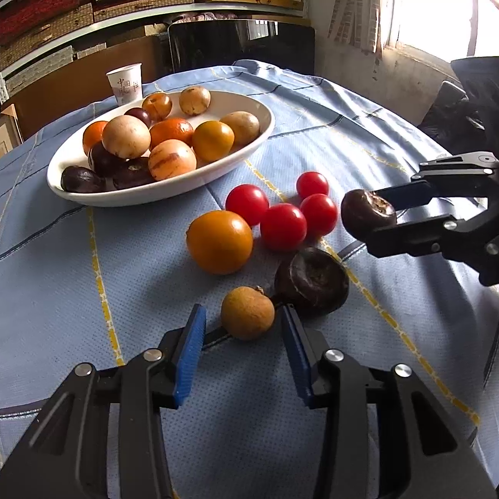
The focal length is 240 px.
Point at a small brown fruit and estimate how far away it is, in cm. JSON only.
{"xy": [247, 312], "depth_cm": 11.1}
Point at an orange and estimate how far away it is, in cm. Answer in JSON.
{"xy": [219, 238], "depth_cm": 12.6}
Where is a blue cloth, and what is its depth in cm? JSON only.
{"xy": [394, 323], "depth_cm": 12.5}
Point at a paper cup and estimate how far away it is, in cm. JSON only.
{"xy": [125, 80], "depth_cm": 31.6}
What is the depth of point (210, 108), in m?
0.28
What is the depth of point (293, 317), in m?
0.10
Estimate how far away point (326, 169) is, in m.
0.22
